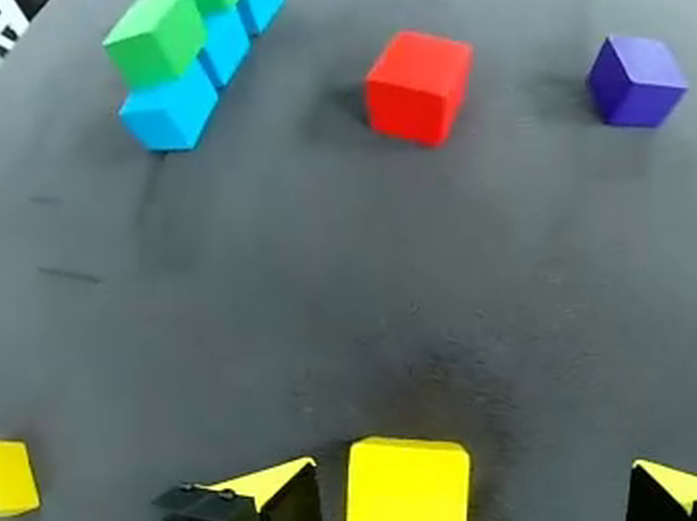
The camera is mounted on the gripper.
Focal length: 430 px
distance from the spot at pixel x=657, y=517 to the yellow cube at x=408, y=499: 60 millimeters
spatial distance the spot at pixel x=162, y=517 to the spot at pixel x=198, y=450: 67 millimeters
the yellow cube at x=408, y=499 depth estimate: 90 millimeters
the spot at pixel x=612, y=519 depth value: 99 millimeters
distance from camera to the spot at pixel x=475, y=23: 187 millimeters
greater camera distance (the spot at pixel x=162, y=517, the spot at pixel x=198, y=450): the spot at pixel x=198, y=450
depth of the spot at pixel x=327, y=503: 120 millimeters
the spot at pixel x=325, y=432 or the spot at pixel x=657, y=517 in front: the spot at pixel x=657, y=517
